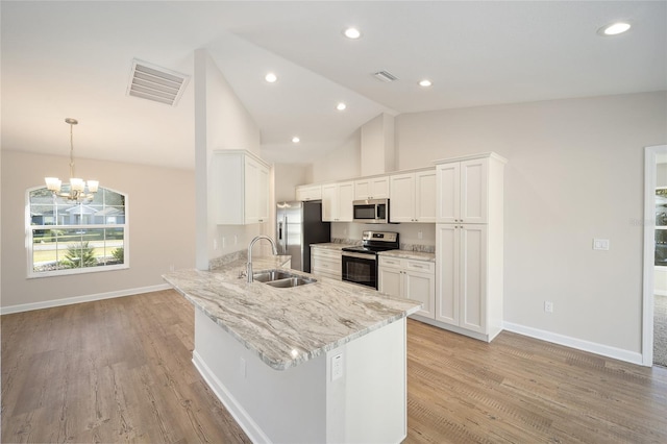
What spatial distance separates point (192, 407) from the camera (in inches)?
91.0

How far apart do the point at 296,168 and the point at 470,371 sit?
531cm

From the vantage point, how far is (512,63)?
263 cm

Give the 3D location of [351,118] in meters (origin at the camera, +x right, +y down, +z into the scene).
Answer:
(0.30, -1.72, 4.78)

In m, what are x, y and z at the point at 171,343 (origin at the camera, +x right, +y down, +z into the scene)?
(-1.96, 1.47, 3.47)

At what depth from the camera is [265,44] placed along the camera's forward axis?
277cm

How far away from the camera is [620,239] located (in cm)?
301

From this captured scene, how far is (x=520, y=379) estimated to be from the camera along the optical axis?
104 inches

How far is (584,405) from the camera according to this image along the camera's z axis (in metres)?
2.28

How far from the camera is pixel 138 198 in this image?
5.58 metres

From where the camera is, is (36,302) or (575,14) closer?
(575,14)

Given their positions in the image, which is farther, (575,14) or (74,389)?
(74,389)

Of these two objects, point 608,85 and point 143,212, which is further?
point 143,212

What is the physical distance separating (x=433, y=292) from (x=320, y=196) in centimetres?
303

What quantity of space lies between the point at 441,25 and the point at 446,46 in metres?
0.30

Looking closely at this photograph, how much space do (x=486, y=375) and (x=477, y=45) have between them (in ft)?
9.66

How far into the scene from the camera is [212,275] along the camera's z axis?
2.69 metres

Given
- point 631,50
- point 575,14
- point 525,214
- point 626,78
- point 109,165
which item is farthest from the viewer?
point 109,165

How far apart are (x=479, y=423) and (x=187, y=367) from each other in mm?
2674

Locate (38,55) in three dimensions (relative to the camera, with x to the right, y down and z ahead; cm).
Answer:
(-253, -142, 246)

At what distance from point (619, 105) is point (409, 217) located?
2558 mm

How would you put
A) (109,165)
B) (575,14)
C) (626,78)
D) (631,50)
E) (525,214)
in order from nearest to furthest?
(575,14)
(631,50)
(626,78)
(525,214)
(109,165)

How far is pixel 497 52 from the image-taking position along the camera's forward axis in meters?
2.47
